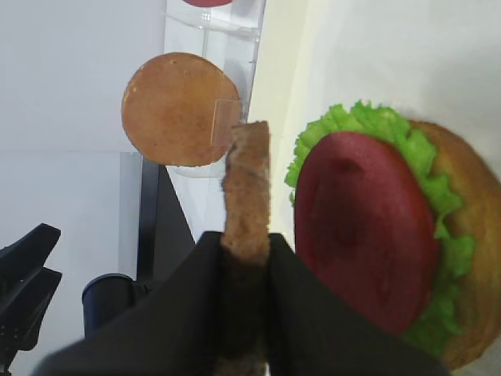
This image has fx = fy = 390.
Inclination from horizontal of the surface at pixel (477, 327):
79°
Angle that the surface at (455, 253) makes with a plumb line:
58°
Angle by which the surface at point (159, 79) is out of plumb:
8°
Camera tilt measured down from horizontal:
21°
